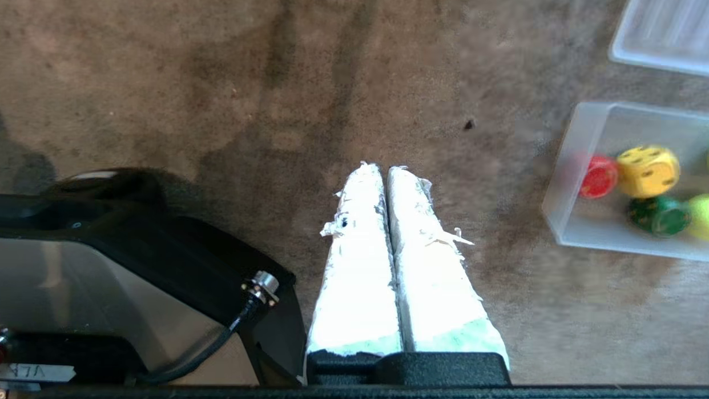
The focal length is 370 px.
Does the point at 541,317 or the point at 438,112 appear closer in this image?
the point at 438,112

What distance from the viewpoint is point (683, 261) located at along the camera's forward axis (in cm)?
55.1

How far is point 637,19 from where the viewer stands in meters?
0.42

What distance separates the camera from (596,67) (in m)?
0.45

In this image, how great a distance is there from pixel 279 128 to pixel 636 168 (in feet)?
1.48

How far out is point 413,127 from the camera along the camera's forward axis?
47.9 centimetres

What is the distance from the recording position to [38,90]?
472 mm

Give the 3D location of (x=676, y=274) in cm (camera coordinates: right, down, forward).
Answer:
(49.3, 11.4, 56.1)

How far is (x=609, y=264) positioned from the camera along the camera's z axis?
55.5 centimetres

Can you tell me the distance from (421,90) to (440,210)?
0.557 ft

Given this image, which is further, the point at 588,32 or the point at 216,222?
the point at 216,222

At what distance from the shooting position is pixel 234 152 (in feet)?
1.64

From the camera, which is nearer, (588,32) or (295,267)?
(588,32)

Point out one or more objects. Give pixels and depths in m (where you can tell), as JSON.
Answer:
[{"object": "tennis ball", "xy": [705, 216]}, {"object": "red die", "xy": [598, 176], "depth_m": 0.446}]

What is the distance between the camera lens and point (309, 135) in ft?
1.60

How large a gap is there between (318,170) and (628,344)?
1.957 ft

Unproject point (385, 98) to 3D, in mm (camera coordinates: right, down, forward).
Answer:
(38, -128, 466)

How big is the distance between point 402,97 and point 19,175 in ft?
1.81
